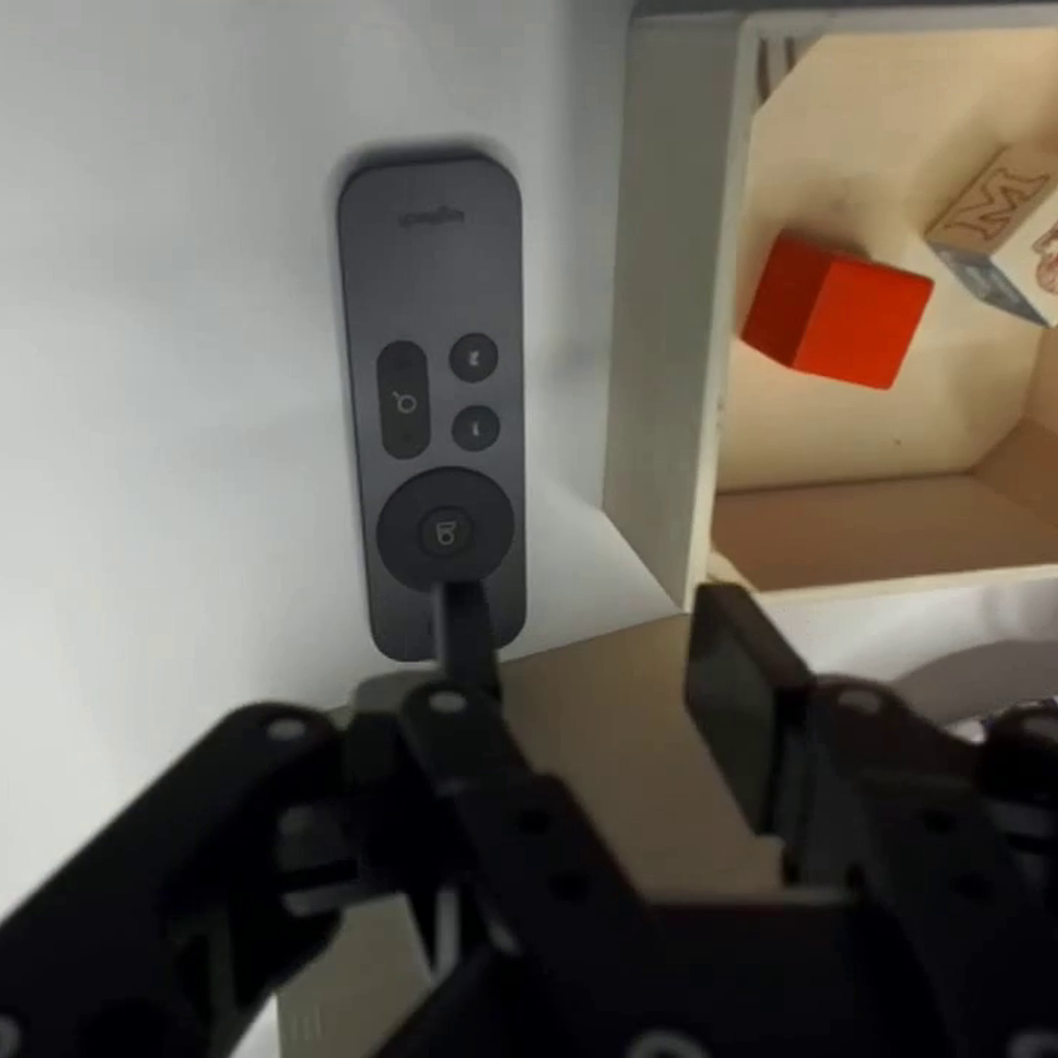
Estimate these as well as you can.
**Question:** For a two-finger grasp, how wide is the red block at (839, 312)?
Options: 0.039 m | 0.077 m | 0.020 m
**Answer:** 0.039 m

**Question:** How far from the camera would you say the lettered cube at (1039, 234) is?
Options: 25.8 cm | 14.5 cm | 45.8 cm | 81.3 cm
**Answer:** 25.8 cm

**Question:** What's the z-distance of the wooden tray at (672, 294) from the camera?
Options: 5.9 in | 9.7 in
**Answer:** 9.7 in

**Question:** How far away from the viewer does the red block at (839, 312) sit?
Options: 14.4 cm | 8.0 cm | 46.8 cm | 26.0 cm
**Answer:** 26.0 cm

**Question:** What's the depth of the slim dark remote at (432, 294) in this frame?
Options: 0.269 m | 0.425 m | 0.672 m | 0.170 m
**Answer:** 0.269 m

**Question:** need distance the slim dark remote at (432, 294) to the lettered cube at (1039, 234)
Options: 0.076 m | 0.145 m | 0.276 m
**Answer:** 0.145 m

